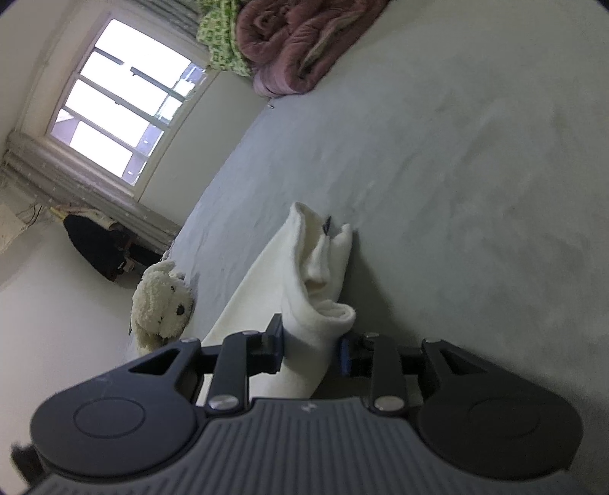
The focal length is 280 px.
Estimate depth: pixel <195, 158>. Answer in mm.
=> About 2093 millimetres
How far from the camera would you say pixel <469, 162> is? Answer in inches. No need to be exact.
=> About 6 inches
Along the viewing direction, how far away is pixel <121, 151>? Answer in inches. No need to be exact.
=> About 80 inches
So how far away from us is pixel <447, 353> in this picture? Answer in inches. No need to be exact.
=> About 3 inches
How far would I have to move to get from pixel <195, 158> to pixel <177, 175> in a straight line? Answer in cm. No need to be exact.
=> About 21 centimetres
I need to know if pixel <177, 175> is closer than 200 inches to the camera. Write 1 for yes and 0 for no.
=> 1
